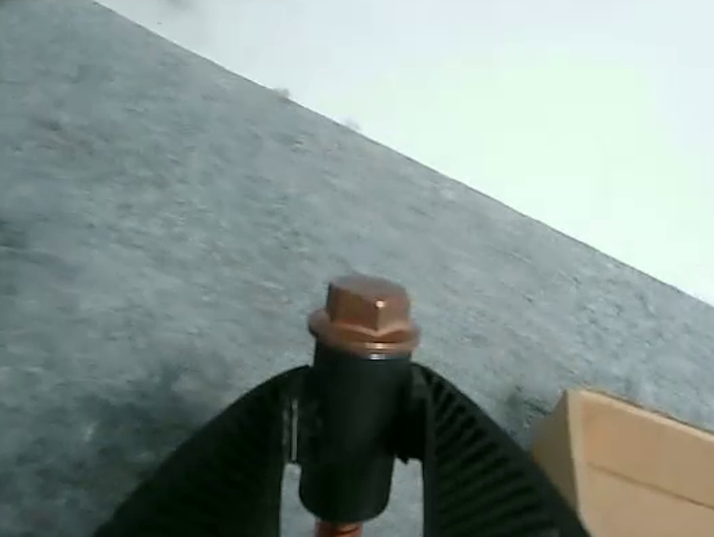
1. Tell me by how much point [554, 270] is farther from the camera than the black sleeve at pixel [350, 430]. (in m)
0.281 metres
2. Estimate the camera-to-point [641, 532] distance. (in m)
0.248 metres
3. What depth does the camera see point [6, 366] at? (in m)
0.226 metres
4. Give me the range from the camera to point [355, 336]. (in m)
0.113 metres
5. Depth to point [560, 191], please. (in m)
0.430 metres
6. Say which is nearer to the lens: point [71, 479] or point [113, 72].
point [71, 479]
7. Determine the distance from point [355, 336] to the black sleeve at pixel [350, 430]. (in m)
0.019 metres
